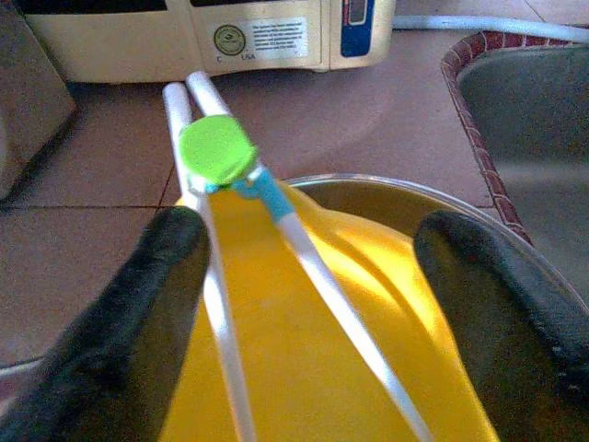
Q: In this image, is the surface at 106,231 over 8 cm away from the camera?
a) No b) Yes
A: b
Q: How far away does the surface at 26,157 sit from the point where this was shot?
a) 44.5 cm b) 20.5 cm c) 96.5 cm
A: b
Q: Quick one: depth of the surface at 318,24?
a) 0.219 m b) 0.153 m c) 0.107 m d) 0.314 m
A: a
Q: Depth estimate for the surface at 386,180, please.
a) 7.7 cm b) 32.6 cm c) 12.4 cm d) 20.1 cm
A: d
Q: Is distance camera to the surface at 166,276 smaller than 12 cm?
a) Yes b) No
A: a
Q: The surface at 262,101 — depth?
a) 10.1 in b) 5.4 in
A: a
